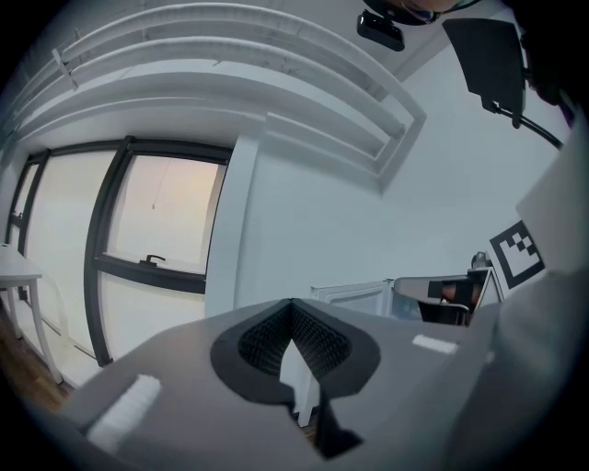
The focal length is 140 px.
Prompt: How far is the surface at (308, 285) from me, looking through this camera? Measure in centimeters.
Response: 61.8cm

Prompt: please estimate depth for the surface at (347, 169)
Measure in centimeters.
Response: 84.0cm

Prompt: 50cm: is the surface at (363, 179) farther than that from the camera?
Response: yes

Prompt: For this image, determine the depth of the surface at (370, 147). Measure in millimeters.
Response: 966mm

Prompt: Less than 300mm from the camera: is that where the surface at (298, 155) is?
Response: no

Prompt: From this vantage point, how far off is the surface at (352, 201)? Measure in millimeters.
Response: 805mm

